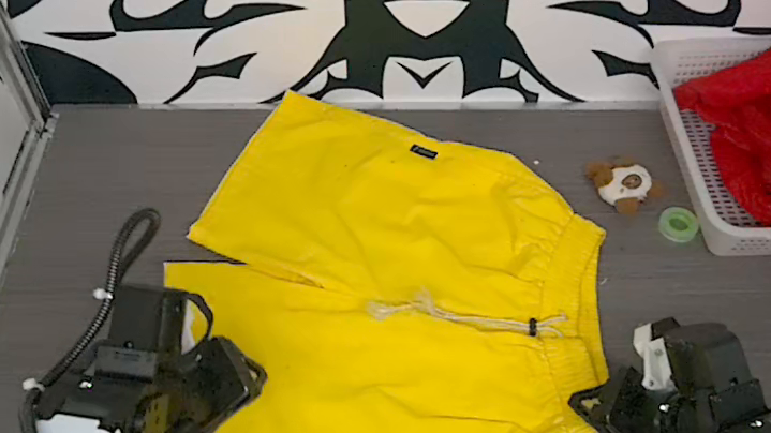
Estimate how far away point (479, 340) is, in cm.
95.2
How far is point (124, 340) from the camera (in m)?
0.664
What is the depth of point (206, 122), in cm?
125.0
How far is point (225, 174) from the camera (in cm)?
116.0
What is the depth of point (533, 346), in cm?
94.7
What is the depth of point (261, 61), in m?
1.232
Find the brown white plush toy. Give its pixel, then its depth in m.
(624, 187), 1.109 m
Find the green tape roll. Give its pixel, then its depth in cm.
(680, 224), 109.8 cm
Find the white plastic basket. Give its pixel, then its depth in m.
(684, 60), 1.199 m
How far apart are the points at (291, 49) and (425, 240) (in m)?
0.362
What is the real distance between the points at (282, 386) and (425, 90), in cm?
53.8
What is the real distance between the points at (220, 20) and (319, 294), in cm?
42.8
